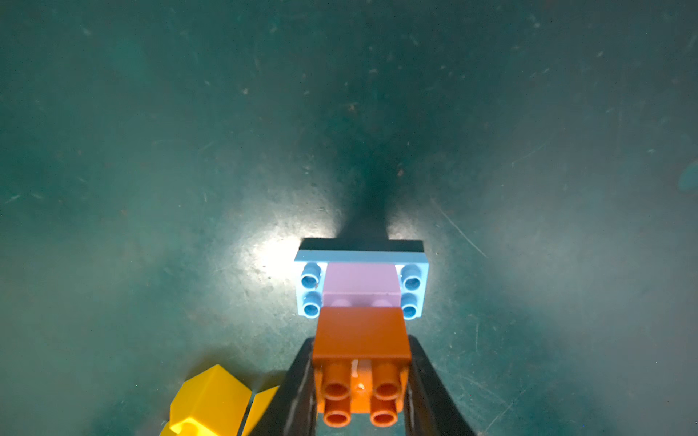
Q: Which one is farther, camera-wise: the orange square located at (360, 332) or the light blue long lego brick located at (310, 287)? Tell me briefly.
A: The light blue long lego brick is more distant.
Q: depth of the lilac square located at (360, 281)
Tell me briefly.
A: 10.1 cm, roughly.
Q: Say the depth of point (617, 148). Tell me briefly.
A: Its depth is about 10.3 cm.
